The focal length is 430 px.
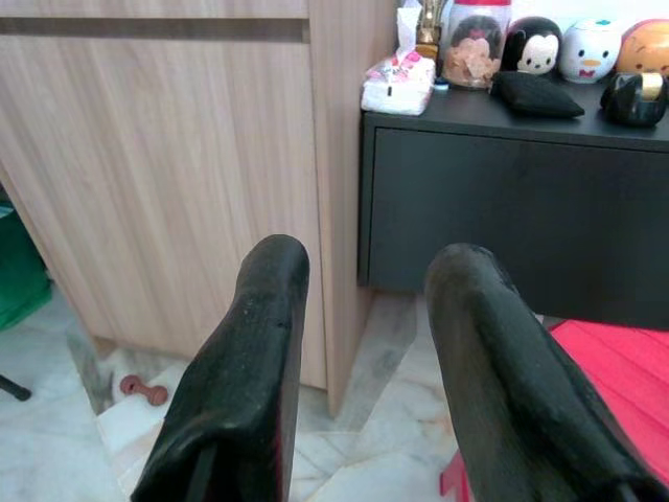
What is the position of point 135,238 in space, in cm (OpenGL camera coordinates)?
(-32.6, 2.8, -68.5)

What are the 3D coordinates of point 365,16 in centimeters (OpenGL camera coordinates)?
(4.1, 33.6, -58.4)

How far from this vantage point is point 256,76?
47.5cm

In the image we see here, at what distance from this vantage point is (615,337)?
0.43 metres

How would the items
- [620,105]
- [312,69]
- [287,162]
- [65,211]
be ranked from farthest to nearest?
[65,211], [620,105], [287,162], [312,69]

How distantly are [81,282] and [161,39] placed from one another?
51.9 centimetres

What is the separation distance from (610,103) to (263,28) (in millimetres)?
506

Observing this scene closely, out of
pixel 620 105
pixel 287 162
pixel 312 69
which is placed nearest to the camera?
pixel 312 69

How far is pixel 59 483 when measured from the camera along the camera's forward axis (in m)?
0.73

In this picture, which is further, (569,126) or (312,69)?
(569,126)

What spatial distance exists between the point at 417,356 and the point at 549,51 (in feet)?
2.17

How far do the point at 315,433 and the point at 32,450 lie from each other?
20.43 inches

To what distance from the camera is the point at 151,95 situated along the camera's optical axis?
0.53 metres

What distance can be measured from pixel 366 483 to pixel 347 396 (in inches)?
6.79

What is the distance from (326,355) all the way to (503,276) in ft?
2.17

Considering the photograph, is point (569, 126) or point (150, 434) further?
point (150, 434)

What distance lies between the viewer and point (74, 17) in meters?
0.49

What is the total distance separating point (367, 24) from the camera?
0.60 m

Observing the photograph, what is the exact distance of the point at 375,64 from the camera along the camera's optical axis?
2.240 feet

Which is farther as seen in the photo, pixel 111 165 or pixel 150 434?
pixel 150 434

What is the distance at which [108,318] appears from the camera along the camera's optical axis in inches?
33.05

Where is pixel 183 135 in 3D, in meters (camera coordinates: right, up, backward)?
(-0.198, 0.157, -0.546)

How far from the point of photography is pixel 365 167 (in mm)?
675
